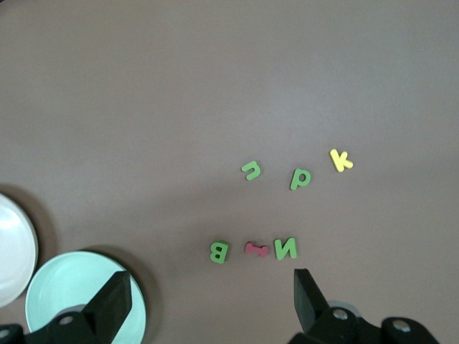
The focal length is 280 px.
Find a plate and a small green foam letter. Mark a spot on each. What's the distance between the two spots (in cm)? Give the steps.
Plate: at (70, 279), depth ≈ 45.0 cm
Small green foam letter: at (297, 182), depth ≈ 40.6 cm
Gap in the image plane ≈ 39.3 cm
Depth gap = 45.0 − 40.6 = 4.4 cm
Straight-line distance = √(gap in the image plane² + depth gap²) = √(39.3² + 4.4²) = 39.5 cm
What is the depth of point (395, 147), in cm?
39.4
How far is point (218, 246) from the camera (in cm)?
42.2
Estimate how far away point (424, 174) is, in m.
0.393
